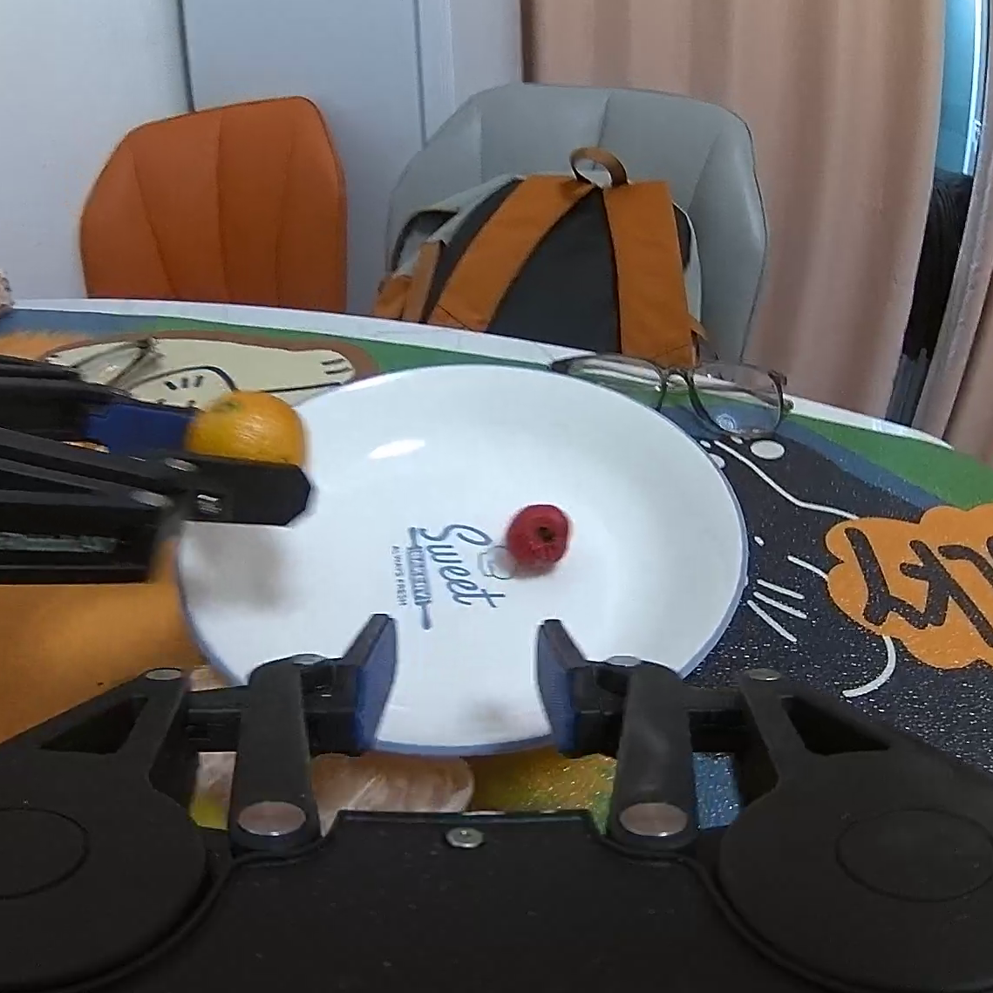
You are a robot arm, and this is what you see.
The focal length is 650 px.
1. Could you tell me the width of the small red fruit? Report lengths in cm.
About 2.4cm, judging by the image.
